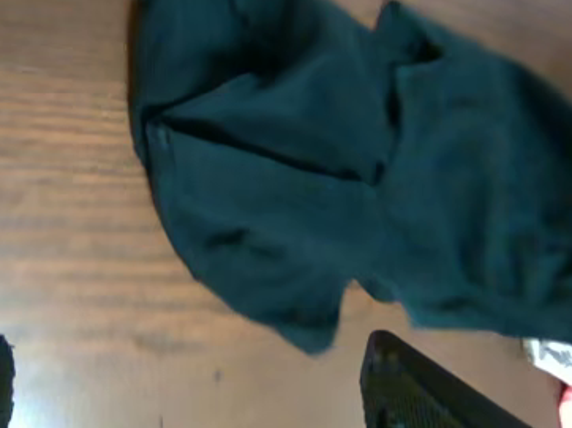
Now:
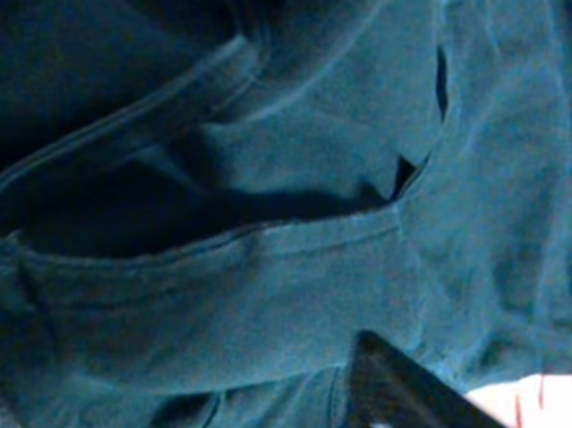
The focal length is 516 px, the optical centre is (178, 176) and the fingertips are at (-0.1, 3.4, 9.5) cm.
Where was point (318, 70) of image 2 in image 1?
[283, 86]
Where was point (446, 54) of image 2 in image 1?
[402, 102]
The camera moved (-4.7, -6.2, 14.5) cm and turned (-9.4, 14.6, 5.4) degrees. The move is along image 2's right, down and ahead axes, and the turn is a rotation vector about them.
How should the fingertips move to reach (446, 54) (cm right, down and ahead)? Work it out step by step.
Same point in image 1: (402, 102)
Lens distortion: small
Without the rotation = (402, 102) rotated by (9.4, -14.6, -5.4) degrees = (253, 7)
Disparity in x = 253 - 446 = -193 px
Pixels from centre = 253 - 178 = 75 px
Depth = (focal length · move right - pixels from centre · move ahead) / disparity = (516 · (-4.7) - 75 · 14.5) / (-193) = (-2425.2 - 1087.5) / (-193) = -3512.7 / (-193) = 18.2 cm
Right of the camera ≈ 9.6 cm
Down from the camera ≈ -4.4 cm
Offset = (right, down, depth) - fingertips = (9.6, -4.4, 18.2) - (-0.1, 3.4, 9.5) = (9.7, -7.8, 8.7) cm
Is that point where the fingertips would close? no
